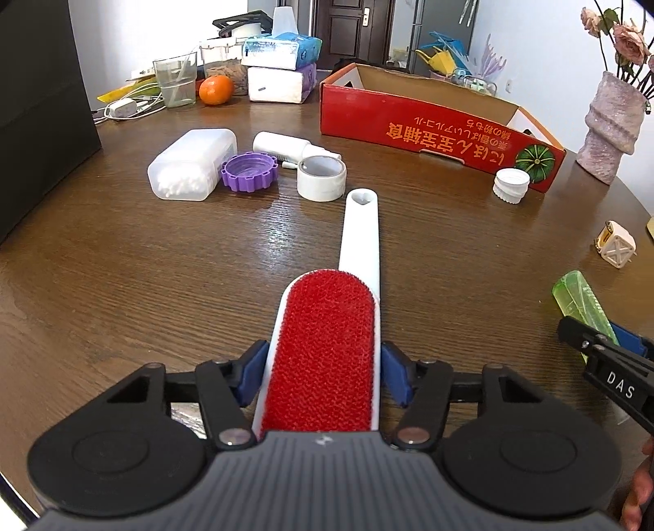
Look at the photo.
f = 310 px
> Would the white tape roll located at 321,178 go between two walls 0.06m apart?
Yes
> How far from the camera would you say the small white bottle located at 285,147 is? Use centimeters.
29.2cm
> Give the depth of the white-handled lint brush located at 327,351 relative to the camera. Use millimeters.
129mm
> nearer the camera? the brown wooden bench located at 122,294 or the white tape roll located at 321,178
The brown wooden bench
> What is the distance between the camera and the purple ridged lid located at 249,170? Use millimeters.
278mm
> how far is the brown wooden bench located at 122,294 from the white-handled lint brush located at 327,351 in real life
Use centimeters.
15.9cm
